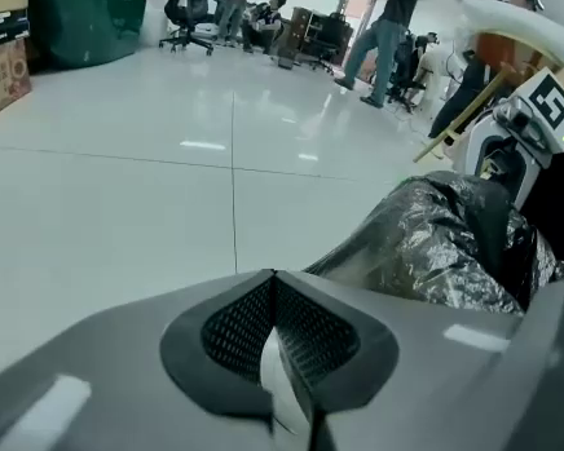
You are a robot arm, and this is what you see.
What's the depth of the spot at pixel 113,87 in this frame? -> 24.2in
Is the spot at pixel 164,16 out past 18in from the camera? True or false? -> true
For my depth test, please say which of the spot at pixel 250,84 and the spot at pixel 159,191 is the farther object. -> the spot at pixel 250,84
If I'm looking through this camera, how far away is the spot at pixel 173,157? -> 18.7in
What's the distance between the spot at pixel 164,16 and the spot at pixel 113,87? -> 69.4in
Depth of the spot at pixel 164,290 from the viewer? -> 11.6in
